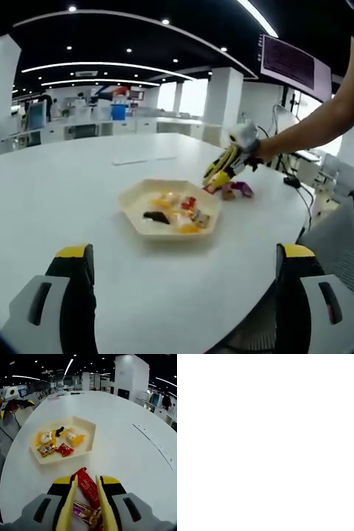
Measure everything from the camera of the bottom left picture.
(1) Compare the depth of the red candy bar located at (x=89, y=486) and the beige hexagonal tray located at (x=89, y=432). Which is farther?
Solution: the beige hexagonal tray
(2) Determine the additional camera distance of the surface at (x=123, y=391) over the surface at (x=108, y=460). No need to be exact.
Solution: 72 inches
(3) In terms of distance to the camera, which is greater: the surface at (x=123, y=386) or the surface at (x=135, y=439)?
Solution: the surface at (x=123, y=386)
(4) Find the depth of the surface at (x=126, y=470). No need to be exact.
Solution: 7 inches
